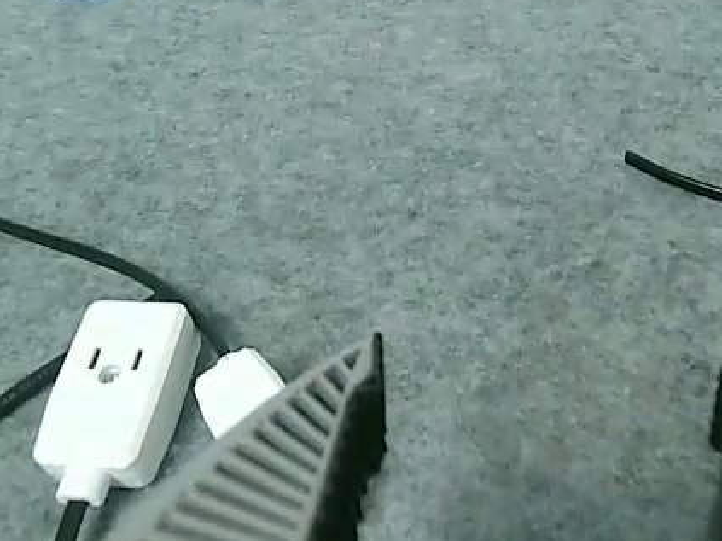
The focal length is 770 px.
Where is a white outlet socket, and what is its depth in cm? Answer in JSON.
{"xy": [118, 386], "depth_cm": 21.0}
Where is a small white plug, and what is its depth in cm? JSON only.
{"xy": [236, 386], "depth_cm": 19.9}
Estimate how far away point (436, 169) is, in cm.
29.8
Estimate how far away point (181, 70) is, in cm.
34.1
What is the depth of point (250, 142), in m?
0.308
